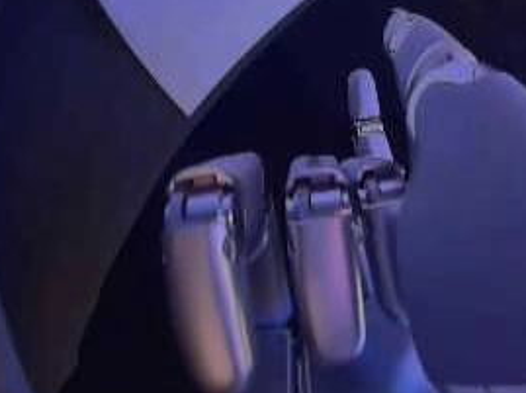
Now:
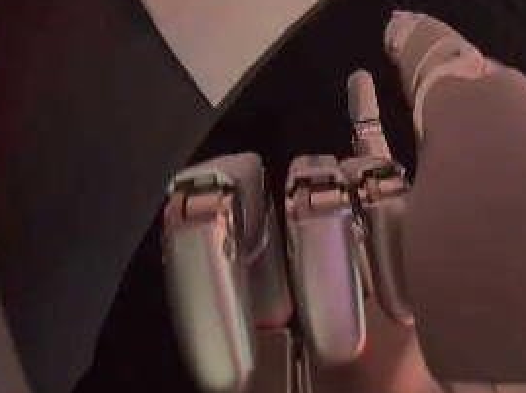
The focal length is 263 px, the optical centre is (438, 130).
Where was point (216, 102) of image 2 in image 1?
[190, 112]
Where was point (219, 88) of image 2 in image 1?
[193, 99]
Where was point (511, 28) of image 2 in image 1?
[500, 34]
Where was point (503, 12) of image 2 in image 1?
[492, 18]
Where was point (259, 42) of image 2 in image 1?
[232, 51]
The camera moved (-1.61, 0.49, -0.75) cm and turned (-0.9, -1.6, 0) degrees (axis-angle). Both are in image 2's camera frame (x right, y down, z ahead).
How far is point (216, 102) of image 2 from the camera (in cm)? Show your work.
Match in image 1: (190, 112)
Lens distortion: too large to triangulate
Depth by eye ≈ 18.4 cm
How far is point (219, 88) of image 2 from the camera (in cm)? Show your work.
Match in image 1: (193, 99)
Lens distortion: too large to triangulate
Depth by eye ≈ 18.0 cm
